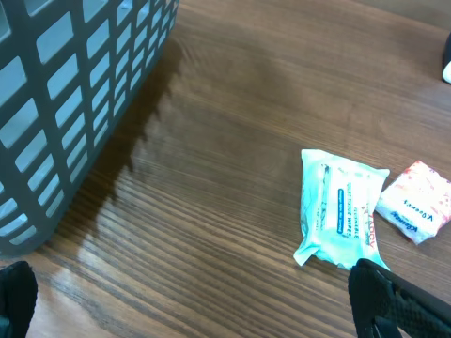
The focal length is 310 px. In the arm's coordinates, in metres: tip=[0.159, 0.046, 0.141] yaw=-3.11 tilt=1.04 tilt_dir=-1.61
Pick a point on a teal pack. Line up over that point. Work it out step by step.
Teal pack: pixel (342, 183)
Going straight down, the gripper lands at: (166, 329)
Offset right in the image ≈ 0.152 m
Offset up in the image ≈ 0.119 m
Image right, in the arm's axes = (cos(yaw), sin(yaw)) = (cos(-3.11), sin(-3.11)) = (-1.000, -0.032)
Image up, in the arm's axes = (-sin(yaw), cos(yaw)) = (0.032, -1.000)
Move = offset right × image right + offset up × image up = 0.152 × (-1.000, -0.032) + 0.119 × (0.032, -1.000) = (-0.148, -0.124) m
Goal = tip + move = (0.159, 0.046) + (-0.148, -0.124) = (0.011, -0.078) m
Distance to move = √((-0.148)² + (-0.124)²) = 0.193 m
Lined up already (within 0.02 m)? 0.193 ≥ 0.02, so no
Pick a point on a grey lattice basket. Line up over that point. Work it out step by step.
Grey lattice basket: pixel (65, 76)
Going straight down, the gripper lands at: (166, 329)
Offset right in the image ≈ -0.066 m
Offset up in the image ≈ 0.102 m
Image right, in the arm's axes = (cos(yaw), sin(yaw)) = (cos(-3.11), sin(-3.11)) = (-1.000, -0.032)
Image up, in the arm's axes = (-sin(yaw), cos(yaw)) = (0.032, -1.000)
Move = offset right × image right + offset up × image up = -0.066 × (-1.000, -0.032) + 0.102 × (0.032, -1.000) = (0.069, -0.100) m
Goal = tip + move = (0.159, 0.046) + (0.069, -0.100) = (0.228, -0.054) m
Distance to move = √(0.069² + (-0.100)²) = 0.121 m
Lined up already (within 0.02 m)? 0.121 ≥ 0.02, so no
